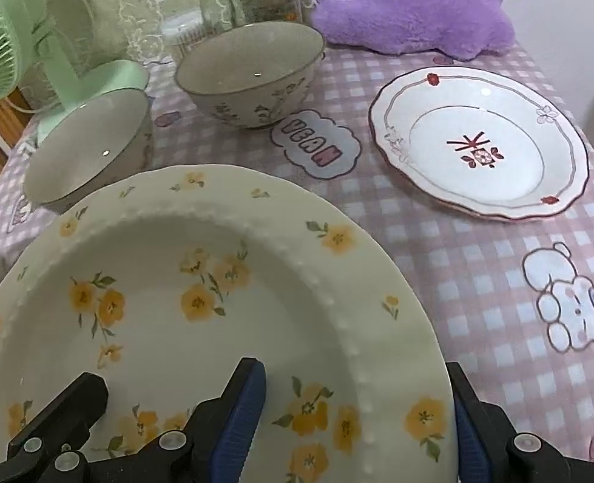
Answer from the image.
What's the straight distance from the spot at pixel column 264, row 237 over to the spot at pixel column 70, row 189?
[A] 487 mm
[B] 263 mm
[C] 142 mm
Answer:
[B] 263 mm
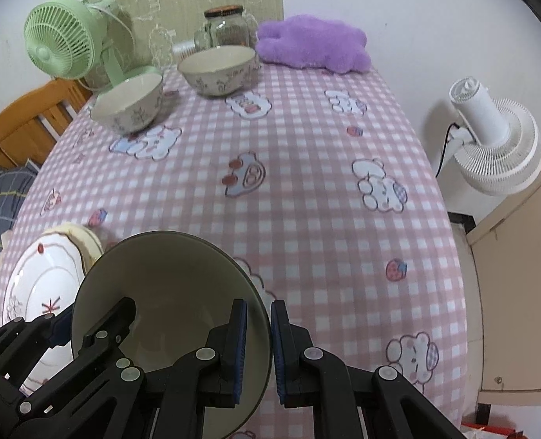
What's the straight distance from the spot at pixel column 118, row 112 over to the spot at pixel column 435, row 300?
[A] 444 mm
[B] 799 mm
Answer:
[A] 444 mm
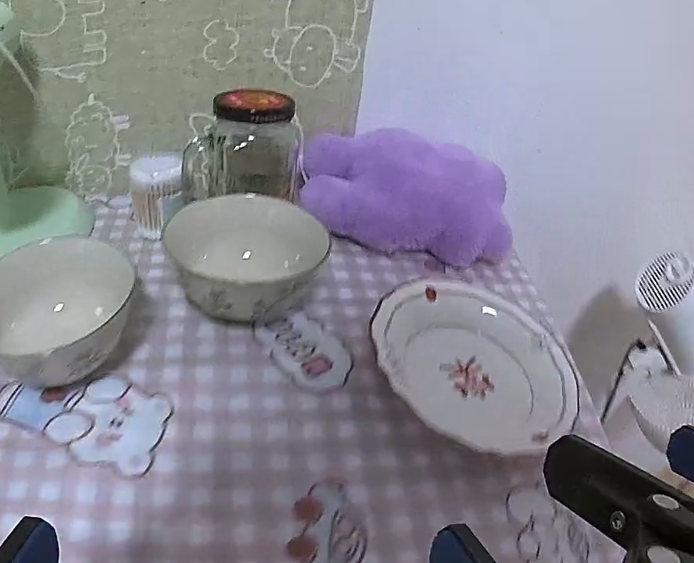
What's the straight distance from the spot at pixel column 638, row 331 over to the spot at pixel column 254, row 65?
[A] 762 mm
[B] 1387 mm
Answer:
[A] 762 mm
